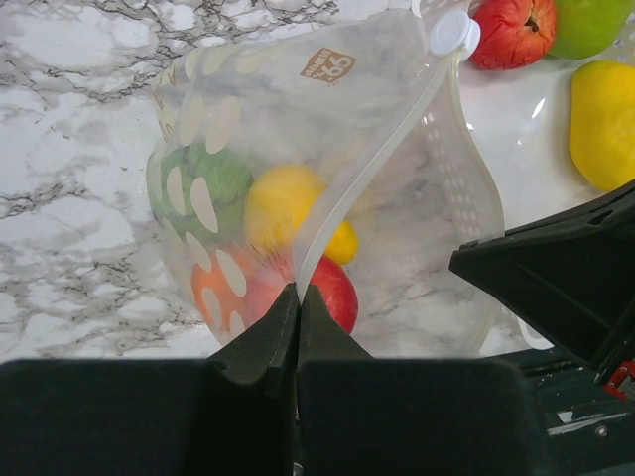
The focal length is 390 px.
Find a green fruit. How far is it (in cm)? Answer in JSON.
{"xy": [589, 24], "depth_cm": 31.0}
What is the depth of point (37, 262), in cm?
34.4
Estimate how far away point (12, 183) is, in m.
0.335
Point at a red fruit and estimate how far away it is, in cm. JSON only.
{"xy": [517, 27], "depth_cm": 29.9}
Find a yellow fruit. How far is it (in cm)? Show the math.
Position in the image: (602, 86)
Opposite edges: (602, 60), (602, 189)
Apparent size = 189 − 60 = 129 px
Physical size ≈ 11.4 cm
Depth = focal length × physical size ÷ apparent size = 390 × 11.4 ÷ 129 = 34.5 cm
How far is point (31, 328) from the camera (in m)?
0.351
